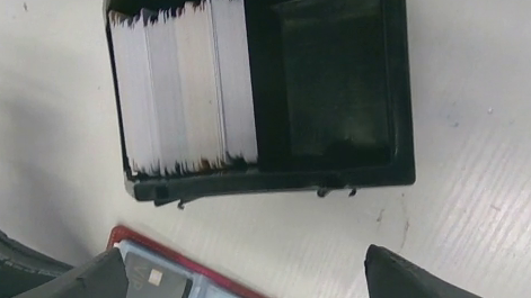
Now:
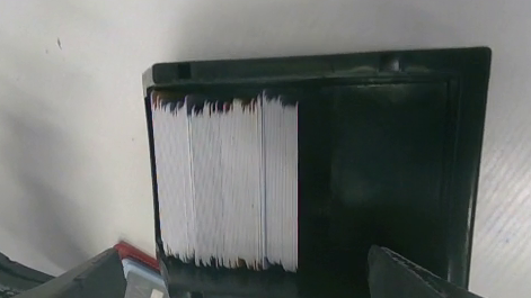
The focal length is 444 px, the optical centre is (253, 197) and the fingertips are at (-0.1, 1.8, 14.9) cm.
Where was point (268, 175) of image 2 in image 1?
[222, 67]
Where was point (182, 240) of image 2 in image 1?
[146, 152]
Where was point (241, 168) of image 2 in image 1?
[197, 65]
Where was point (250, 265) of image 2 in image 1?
[213, 164]
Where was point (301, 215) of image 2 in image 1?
[256, 104]
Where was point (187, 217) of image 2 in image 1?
[150, 127]
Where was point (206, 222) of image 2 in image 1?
[169, 127]
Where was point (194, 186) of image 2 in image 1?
[154, 93]
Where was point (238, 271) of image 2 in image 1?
[202, 171]
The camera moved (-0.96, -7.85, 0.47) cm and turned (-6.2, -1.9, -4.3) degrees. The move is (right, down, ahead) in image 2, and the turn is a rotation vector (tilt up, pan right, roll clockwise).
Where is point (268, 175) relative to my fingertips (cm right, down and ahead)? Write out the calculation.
Same point in image 1: (222, 67)
Lens distortion: small
Corrected for the turn = (222, 67) rotated by (6.2, 1.9, 4.3) degrees = (248, 12)
Disparity in y = 12 - 175 = -163 px
Pixels from centre = 12 - 197 = -185 px
Depth = (focal length * move down - pixels from centre * move ahead) / disparity = (444 * (-7.85) - (-185) * 0.47) / (-163) = (-3485.4 - (-86.95)) / (-163) = -3398.45 / (-163) = 20.8 cm
Right of the camera = (x - centre x) * depth / focal length = (268 - 253) * 20.8 / 444 = 0.7 cm
Down from the camera = (y - centre y) * depth / focal length = (175 - 197) * 20.8 / 444 = -1.0 cm
From the fingertips = (right, down, depth) - fingertips = (0.7, -1.0, 20.8) - (-0.1, 1.8, 14.9) = (0.8, -2.8, 5.9) cm
Between the fingers? no
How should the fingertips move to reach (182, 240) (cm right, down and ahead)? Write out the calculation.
Same point in image 1: (146, 152)
Lens distortion: small
Corrected for the turn = (146, 152) rotated by (6.2, 1.9, 4.3) degrees = (165, 96)
Disparity in y = 96 - 240 = -144 px
Pixels from centre = 96 - 197 = -101 px
Depth = (focal length * move down - pixels from centre * move ahead) / disparity = (444 * (-7.85) - (-101) * 0.47) / (-144) = (-3485.4 - (-47.47)) / (-144) = -3437.93 / (-144) = 23.9 cm
Right of the camera = (x - centre x) * depth / focal length = (182 - 253) * 23.9 / 444 = -3.8 cm
Down from the camera = (y - centre y) * depth / focal length = (240 - 197) * 23.9 / 444 = 2.3 cm
From the fingertips = (right, down, depth) - fingertips = (-3.8, 2.3, 23.9) - (-0.1, 1.8, 14.9) = (-3.7, 0.5, 9.0) cm
Between the fingers? no
